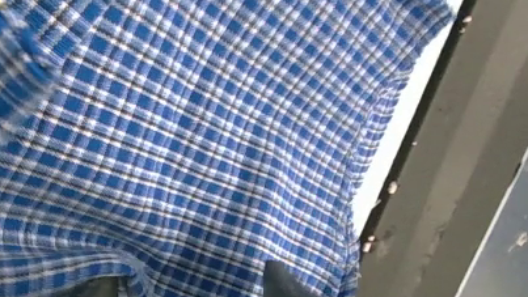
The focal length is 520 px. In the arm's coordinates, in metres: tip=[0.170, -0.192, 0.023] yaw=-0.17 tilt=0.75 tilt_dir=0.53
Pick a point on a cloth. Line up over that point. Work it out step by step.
Cloth: pixel (165, 149)
Where the gripper would land: (153, 241)
Error right in the picture ≈ 0.005 m
Error up in the picture ≈ 0.028 m
Picture right, in the arm's axes = (cos(yaw), sin(yaw)) = (cos(-0.17), sin(-0.17)) = (0.986, -0.169)
Picture up, in the arm's axes = (-sin(yaw), cos(yaw)) = (0.169, 0.986)
Move = error right × picture right + error up × picture up = 0.005 × (0.986, -0.169) + 0.028 × (0.169, 0.986) = (0.010, 0.027) m
New position = tip + move = (0.170, -0.192) + (0.010, 0.027) = (0.180, -0.165) m
Distance to move = √(0.010² + 0.027²) = 0.029 m
Lined up before moving (within 0.02 m)? 0.029 ≥ 0.02, so no
